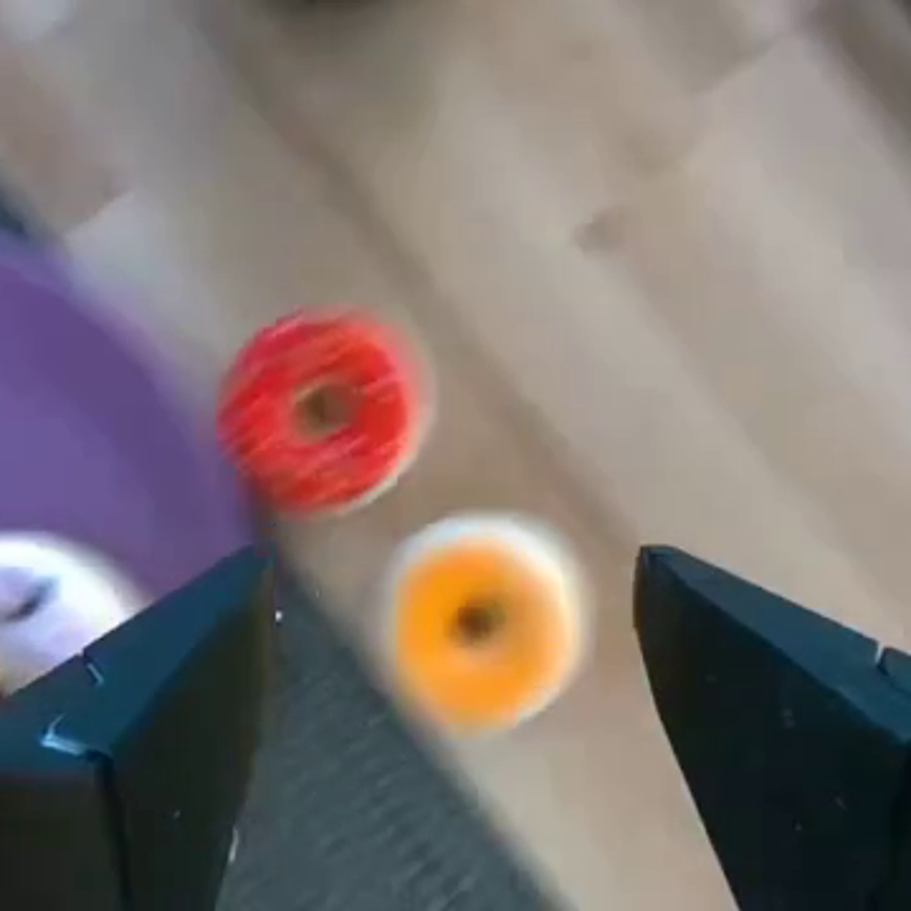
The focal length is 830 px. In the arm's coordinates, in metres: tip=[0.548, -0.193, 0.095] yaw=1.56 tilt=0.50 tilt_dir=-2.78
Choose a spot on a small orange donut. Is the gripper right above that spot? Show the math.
Small orange donut: at (479, 621)
Spot straight below the gripper: (509, 572)
Gap right in the picture ≈ -0.007 m
Gap up in the picture ≈ -0.011 m
Picture right, in the arm's axes = (cos(yaw), sin(yaw)) = (cos(1.56), sin(1.56)) = (0.011, 1.000)
Picture up, in the arm's axes = (-sin(yaw), cos(yaw)) = (-1.000, 0.011)
Move = gap right × picture right + gap up × picture up = -0.007 × (0.011, 1.000) + (-0.011) × (-1.000, 0.011) = (0.011, -0.007) m
Goal = tip + move = (0.548, -0.193) + (0.011, -0.007) = (0.559, -0.200) m
Length of the move = √(0.011² + (-0.007)²) = 0.013 m
Lined up (within 0.02 m)? 0.013 < 0.02, so yes
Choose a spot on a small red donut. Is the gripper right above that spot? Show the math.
Small red donut: at (322, 413)
Spot straight below the gripper: (509, 572)
Gap right in the picture ≈ -0.043 m
Gap up in the picture ≈ 0.038 m
Picture right, in the arm's axes = (cos(yaw), sin(yaw)) = (cos(1.56), sin(1.56)) = (0.011, 1.000)
Picture up, in the arm's axes = (-sin(yaw), cos(yaw)) = (-1.000, 0.011)
Move = gap right × picture right + gap up × picture up = -0.043 × (0.011, 1.000) + 0.038 × (-1.000, 0.011) = (-0.038, -0.043) m
Goal = tip + move = (0.548, -0.193) + (-0.038, -0.043) = (0.510, -0.236) m
Length of the move = √((-0.038)² + (-0.043)²) = 0.057 m
Lined up (within 0.02 m)? 0.057 ≥ 0.02, so no
